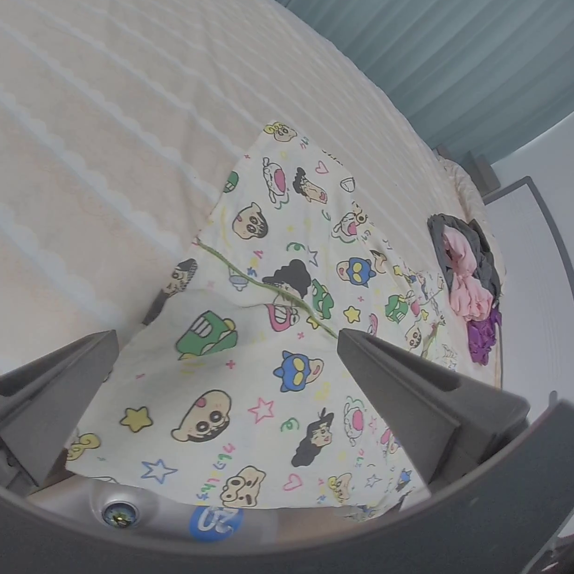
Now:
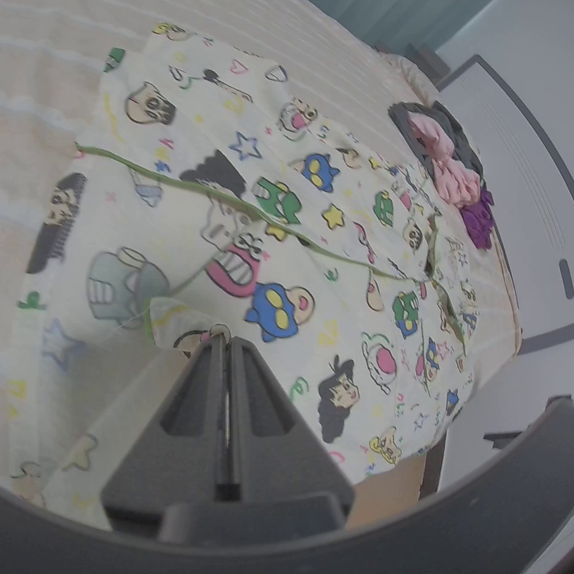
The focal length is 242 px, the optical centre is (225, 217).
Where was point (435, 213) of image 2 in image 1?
[440, 322]
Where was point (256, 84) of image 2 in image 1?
[331, 187]
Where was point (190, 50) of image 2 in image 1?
[290, 150]
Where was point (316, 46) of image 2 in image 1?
[382, 149]
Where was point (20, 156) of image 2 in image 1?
[166, 202]
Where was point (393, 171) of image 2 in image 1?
[411, 280]
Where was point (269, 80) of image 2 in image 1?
[342, 188]
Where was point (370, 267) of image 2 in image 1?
hidden
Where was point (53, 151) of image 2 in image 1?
[190, 206]
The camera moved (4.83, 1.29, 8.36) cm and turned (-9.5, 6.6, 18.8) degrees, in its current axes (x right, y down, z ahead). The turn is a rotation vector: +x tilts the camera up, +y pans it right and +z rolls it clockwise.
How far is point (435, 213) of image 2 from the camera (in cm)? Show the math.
Same point in image 1: (440, 322)
Lens distortion: too large to triangulate
Depth by eye ≈ 34.2 cm
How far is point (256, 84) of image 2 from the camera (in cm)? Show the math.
Same point in image 1: (331, 187)
Lens distortion: too large to triangulate
Depth by eye ≈ 25.1 cm
